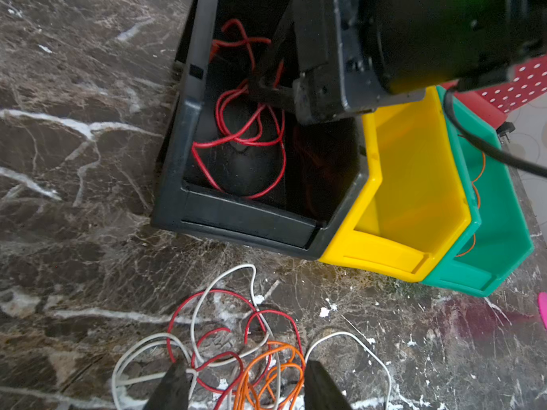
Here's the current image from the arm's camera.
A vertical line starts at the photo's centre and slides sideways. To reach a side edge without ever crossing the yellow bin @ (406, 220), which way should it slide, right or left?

left

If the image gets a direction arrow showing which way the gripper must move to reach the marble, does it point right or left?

left

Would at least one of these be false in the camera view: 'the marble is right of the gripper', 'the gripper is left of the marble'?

yes

